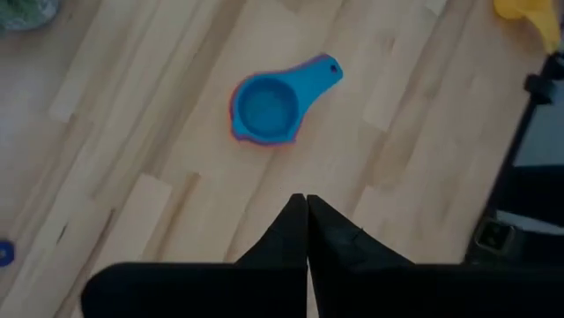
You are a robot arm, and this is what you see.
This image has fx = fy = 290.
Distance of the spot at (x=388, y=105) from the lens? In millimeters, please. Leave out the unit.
400
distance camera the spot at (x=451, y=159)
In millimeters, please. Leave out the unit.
422
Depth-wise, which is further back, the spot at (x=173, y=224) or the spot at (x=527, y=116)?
spot at (x=527, y=116)
